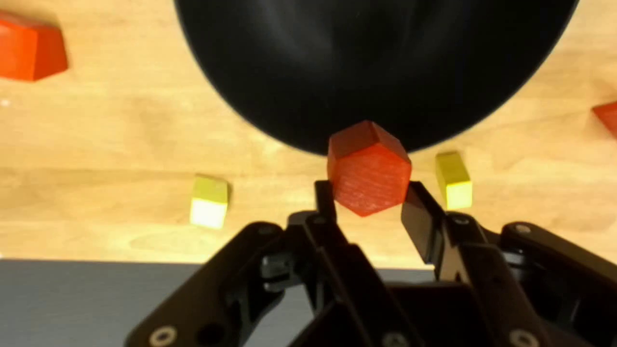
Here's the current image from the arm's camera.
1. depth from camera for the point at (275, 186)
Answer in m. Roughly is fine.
I'd say 0.32 m.
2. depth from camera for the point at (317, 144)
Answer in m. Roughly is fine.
I'd say 0.20 m.
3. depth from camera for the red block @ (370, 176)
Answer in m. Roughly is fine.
I'd say 0.16 m.
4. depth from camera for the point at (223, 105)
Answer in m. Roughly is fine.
I'd say 0.26 m.
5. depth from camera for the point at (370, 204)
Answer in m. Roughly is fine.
I'd say 0.16 m.
